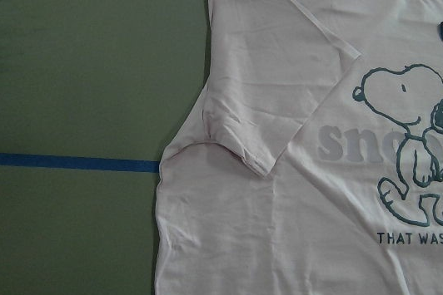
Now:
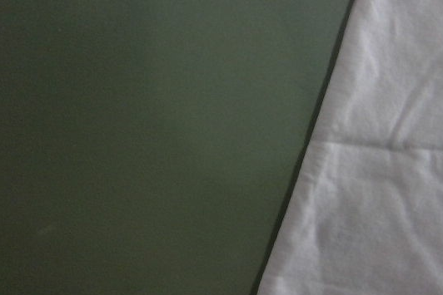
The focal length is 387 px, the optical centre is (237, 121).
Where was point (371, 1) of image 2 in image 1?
out of view
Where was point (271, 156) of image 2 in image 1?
out of view
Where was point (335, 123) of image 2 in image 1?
out of view
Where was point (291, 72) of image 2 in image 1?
out of view
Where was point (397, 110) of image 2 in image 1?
out of view
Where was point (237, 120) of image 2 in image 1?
out of view
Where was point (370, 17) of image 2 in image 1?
out of view
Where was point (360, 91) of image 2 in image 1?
out of view
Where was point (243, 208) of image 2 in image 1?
out of view
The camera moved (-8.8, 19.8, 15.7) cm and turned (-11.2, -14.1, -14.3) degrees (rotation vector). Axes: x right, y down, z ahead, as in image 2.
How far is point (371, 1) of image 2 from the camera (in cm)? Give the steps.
Same point in image 1: out of view, so can't triangulate
Depth ≈ 17.3 cm
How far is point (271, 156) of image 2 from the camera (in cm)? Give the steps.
Same point in image 1: out of view, so can't triangulate
Depth ≈ 16.8 cm
